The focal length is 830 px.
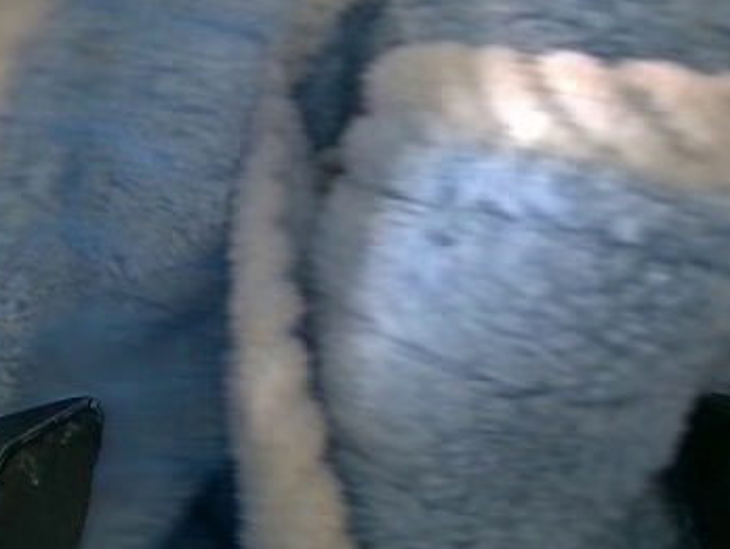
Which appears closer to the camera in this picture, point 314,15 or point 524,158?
point 524,158

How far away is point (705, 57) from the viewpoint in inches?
3.03

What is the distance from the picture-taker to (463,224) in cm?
7.7

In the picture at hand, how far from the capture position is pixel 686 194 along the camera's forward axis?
7.2 centimetres

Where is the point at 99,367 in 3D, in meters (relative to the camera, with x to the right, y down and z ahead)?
(-0.030, 0.011, 0.093)

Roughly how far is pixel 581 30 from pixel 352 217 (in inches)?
1.05

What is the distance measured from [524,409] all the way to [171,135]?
51mm

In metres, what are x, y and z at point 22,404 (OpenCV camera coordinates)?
(-0.040, 0.015, 0.093)

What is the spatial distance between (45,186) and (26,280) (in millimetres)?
11

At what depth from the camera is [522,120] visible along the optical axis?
7.3cm

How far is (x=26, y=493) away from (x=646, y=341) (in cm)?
6.0

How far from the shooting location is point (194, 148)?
98mm

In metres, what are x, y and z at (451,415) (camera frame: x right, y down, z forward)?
(0.008, 0.014, 0.080)

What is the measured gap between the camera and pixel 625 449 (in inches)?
3.30

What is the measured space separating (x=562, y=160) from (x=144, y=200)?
0.161 ft

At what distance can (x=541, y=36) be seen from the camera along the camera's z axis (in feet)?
0.259

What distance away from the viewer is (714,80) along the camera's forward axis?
74 mm

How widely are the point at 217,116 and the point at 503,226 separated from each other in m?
0.041

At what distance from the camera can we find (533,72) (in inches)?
3.02
